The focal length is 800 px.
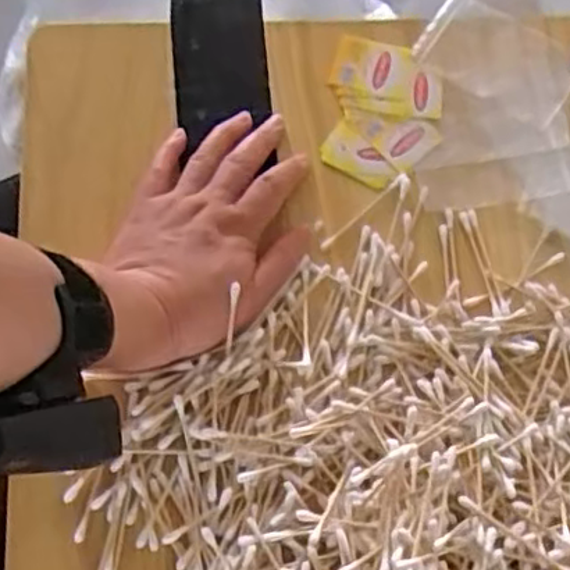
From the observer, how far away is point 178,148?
0.52 meters

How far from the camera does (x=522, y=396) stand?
1.515 feet

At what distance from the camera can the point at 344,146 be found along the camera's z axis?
52.8 cm

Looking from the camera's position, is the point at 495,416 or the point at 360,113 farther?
the point at 360,113

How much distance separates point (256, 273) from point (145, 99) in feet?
0.54

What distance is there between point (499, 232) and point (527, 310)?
54 millimetres

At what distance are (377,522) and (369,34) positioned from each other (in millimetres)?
327

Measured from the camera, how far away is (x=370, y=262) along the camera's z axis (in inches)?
19.42

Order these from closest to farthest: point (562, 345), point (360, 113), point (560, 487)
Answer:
point (560, 487), point (562, 345), point (360, 113)

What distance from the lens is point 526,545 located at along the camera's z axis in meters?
0.40

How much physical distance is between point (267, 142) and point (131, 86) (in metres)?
0.10

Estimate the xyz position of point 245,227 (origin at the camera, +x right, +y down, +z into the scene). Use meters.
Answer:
(-0.022, -0.033, 0.474)

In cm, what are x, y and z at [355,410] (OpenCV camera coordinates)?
(4.0, 7.1, 44.5)

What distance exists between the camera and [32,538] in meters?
0.45

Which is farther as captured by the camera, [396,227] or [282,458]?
[396,227]

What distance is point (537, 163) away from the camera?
0.52m

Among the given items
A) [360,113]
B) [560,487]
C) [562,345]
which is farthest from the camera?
[360,113]

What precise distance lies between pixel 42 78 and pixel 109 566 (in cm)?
32.0

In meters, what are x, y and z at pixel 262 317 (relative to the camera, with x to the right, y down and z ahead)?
(-0.013, 0.020, 0.473)

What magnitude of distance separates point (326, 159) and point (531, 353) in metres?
0.18

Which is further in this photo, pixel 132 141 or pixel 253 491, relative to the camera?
pixel 132 141

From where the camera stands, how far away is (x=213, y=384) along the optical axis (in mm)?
457

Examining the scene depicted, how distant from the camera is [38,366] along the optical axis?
0.36m
